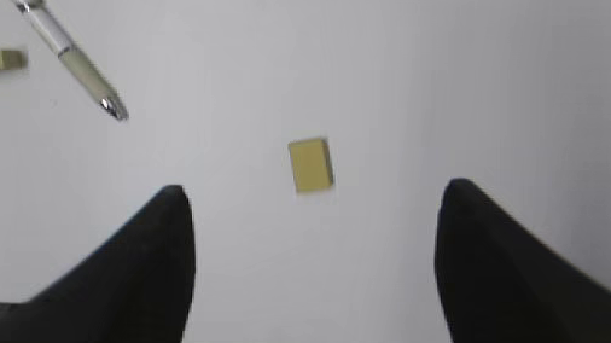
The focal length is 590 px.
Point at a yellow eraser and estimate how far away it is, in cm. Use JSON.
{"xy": [310, 166], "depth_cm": 36.0}
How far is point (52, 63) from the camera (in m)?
0.371
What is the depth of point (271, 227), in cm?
37.4
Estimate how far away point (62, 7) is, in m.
0.368
